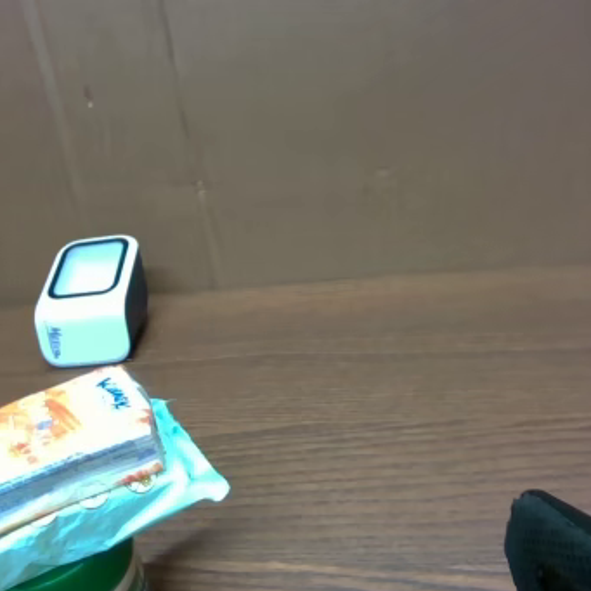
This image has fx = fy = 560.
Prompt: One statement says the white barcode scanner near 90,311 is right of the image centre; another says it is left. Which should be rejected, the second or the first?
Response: the first

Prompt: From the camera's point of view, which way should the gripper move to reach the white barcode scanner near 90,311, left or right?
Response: left

